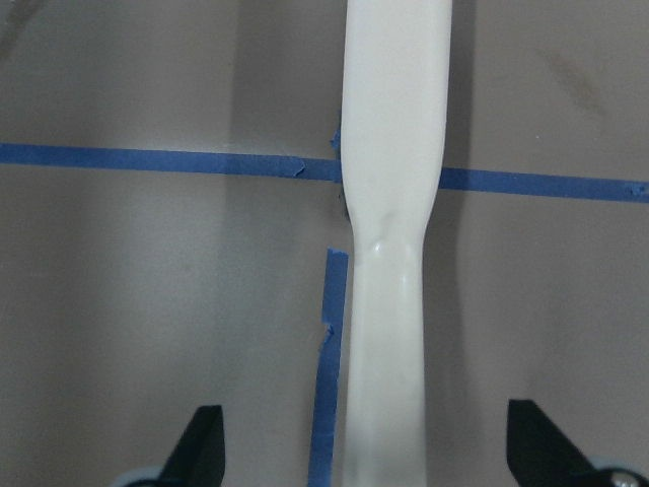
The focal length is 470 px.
<question>How much space is there between your fingertips and the brush handle @ [395, 85]?
A: 22.3 centimetres
B: 6.0 centimetres
C: 11.5 centimetres</question>
<answer>C</answer>
